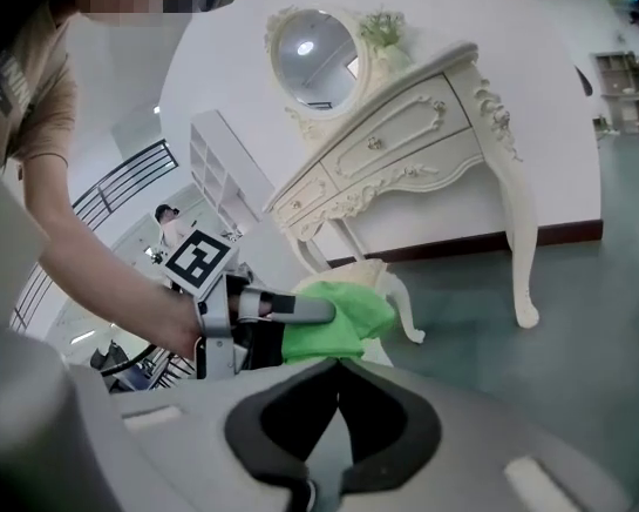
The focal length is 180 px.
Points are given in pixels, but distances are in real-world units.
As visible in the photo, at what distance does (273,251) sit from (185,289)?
138.2 centimetres

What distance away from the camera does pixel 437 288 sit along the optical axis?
29.22 inches

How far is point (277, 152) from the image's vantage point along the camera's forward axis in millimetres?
1226

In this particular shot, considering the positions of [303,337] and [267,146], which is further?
[267,146]

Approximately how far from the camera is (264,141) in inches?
48.53

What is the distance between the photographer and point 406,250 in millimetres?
1040

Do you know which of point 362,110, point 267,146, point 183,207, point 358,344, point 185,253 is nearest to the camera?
point 185,253

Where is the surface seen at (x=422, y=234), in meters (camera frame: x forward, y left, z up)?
(0.910, -0.586, 0.132)

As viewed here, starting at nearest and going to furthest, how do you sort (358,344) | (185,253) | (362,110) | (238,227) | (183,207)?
(185,253) < (358,344) < (362,110) < (238,227) < (183,207)

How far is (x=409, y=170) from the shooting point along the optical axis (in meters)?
0.36

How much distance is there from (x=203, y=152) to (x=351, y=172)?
68.28 inches

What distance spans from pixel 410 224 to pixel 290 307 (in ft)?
3.14

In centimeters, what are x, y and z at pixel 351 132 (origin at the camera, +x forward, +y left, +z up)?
(40.8, -7.5, 32.3)

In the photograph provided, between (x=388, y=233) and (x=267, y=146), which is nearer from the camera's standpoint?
(x=388, y=233)

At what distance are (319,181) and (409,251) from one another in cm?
74.7

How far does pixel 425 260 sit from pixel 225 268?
109.0 cm

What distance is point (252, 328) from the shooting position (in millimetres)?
175

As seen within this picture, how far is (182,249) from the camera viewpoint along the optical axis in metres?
0.16

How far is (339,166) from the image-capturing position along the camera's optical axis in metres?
0.51

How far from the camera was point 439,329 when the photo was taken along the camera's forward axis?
1.889 ft

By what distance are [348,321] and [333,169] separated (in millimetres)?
483

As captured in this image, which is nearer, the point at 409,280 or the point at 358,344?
the point at 358,344

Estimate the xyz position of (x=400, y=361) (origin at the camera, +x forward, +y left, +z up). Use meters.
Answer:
(0.585, -0.316, -0.417)
